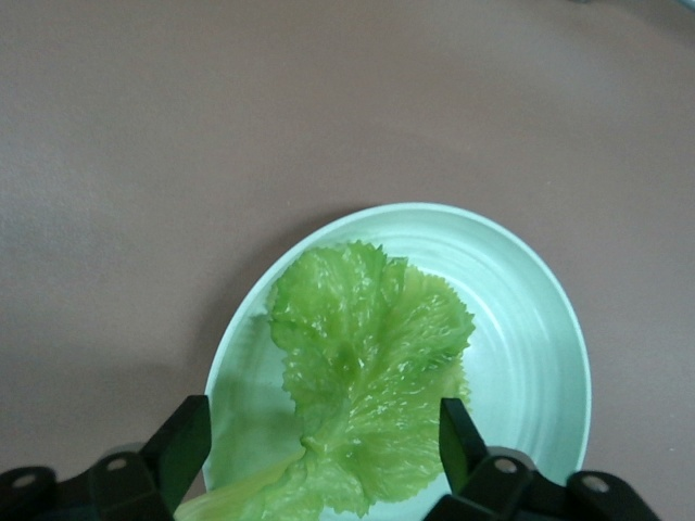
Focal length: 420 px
the plate seen at (525, 358) L/R of the jaws = right
remaining stroke from the jaw tips to the plate seen at (525, 358) (centimetres) = 6.9
the plate seen at (525, 358) vertical offset from gripper line, end-effector frame (centimetres; count up as positive) = 0.4
